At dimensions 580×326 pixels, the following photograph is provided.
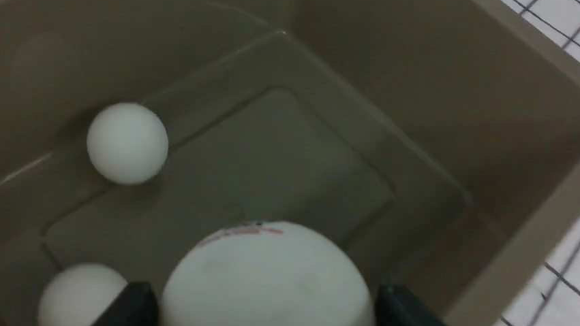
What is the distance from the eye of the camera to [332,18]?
1.279ft

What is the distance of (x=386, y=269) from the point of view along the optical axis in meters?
0.334

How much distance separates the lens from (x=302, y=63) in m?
0.403

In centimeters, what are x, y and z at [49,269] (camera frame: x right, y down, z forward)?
(-11.4, 5.1, 28.5)

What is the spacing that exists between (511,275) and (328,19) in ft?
0.733

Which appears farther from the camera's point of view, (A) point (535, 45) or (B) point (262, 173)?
(B) point (262, 173)

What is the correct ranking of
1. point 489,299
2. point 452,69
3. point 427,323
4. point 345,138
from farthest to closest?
point 345,138 > point 452,69 > point 489,299 > point 427,323

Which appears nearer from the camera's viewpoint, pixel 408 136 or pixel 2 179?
pixel 2 179

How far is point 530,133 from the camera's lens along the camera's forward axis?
320 millimetres

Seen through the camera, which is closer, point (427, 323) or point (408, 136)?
point (427, 323)

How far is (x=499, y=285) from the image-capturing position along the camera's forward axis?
0.215 meters

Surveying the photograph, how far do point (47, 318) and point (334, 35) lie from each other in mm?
243

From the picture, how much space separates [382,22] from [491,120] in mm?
84

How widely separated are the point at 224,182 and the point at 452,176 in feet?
0.452

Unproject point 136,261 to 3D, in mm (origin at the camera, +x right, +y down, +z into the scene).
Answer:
(-76, 48, 299)

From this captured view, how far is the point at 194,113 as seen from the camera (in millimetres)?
357

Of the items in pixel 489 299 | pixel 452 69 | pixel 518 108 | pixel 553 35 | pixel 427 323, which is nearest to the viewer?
pixel 427 323

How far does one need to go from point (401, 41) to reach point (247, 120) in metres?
0.100

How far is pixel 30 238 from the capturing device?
29.0cm

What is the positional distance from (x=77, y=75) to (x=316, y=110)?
0.148m

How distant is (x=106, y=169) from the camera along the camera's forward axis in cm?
29.3

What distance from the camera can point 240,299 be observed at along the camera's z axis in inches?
4.07

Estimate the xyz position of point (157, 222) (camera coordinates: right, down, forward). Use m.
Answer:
(-0.068, 0.031, 0.313)
